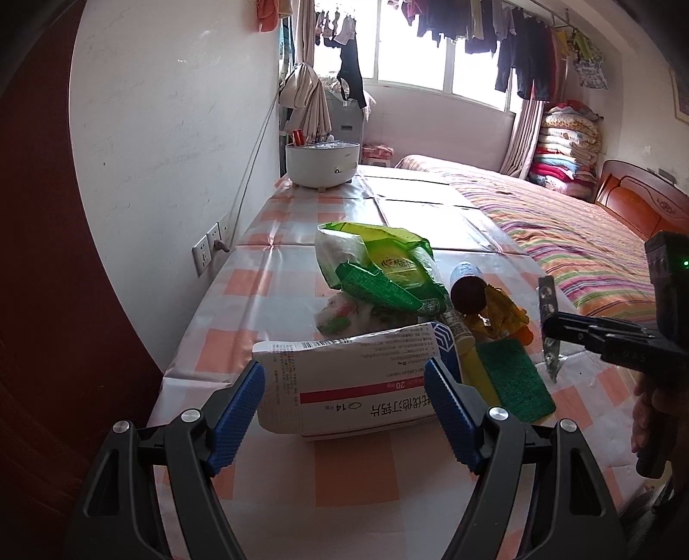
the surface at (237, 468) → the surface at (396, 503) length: 4.4 in.
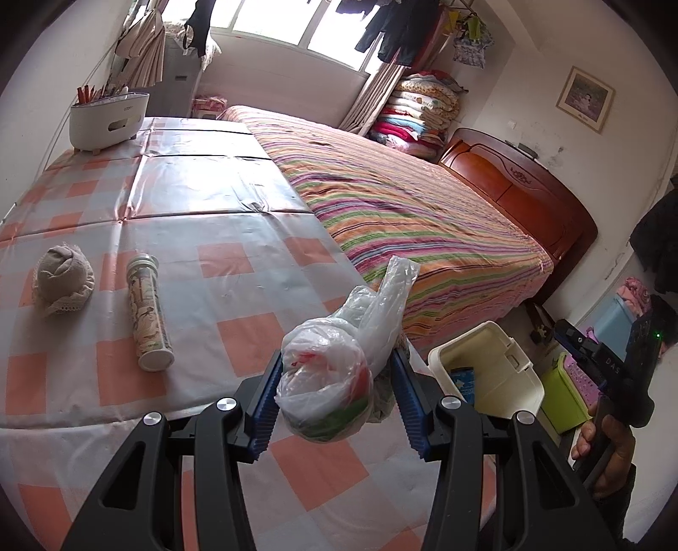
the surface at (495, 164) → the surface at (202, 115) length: 102.2 in.
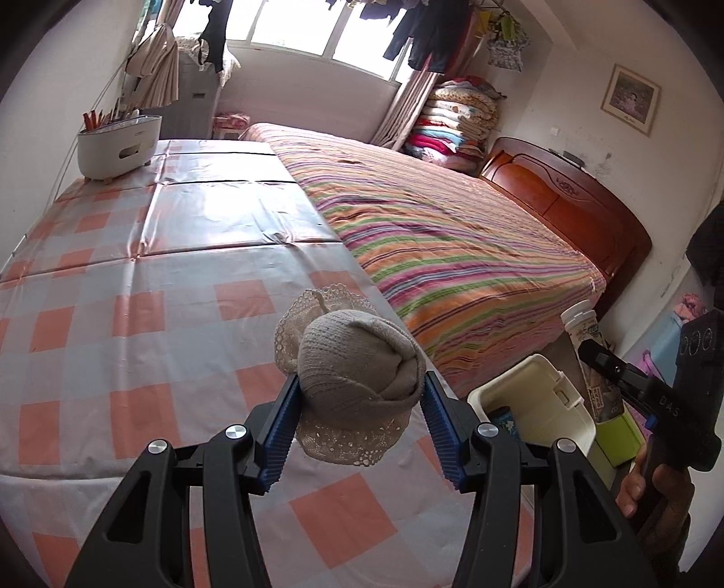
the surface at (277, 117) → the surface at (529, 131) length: 91.0 in.
